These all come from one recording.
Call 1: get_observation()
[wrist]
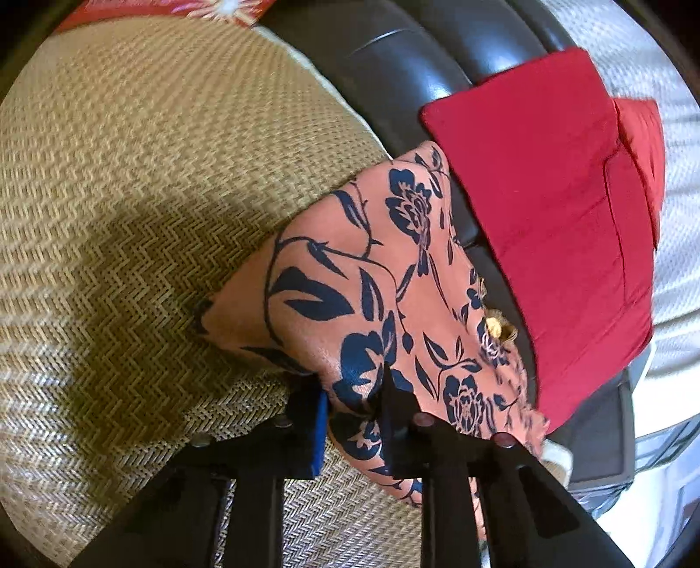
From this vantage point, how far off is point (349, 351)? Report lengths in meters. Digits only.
0.098

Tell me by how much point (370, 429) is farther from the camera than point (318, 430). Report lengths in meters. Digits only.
0.026

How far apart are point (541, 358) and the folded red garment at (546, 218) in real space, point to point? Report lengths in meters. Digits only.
0.342

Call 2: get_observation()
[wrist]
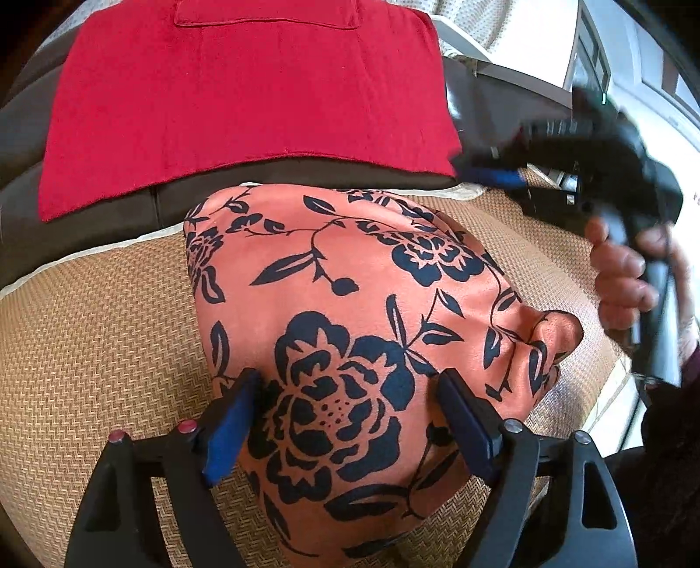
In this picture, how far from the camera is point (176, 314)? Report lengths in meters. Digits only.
0.227

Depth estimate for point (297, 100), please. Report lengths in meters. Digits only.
0.375

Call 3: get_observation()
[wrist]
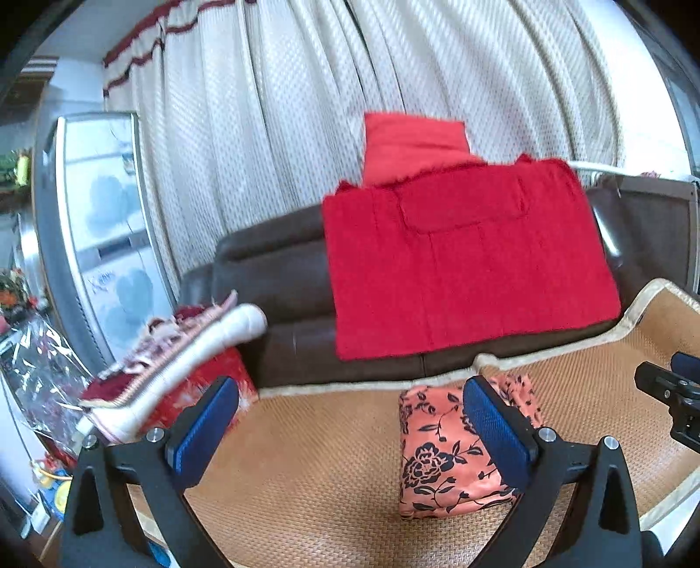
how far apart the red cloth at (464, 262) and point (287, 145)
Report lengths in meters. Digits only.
0.799

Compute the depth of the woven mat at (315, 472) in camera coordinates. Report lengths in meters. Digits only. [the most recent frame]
0.419

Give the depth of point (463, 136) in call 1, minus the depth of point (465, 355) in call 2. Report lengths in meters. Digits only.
0.235

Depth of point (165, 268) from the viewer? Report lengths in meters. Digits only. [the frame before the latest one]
0.263

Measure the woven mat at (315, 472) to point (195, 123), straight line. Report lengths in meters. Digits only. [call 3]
1.360

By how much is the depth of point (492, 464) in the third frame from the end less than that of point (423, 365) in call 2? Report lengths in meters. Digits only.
0.059

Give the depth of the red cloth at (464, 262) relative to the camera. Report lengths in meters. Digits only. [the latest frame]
0.671

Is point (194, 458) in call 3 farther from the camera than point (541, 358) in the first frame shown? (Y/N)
N.

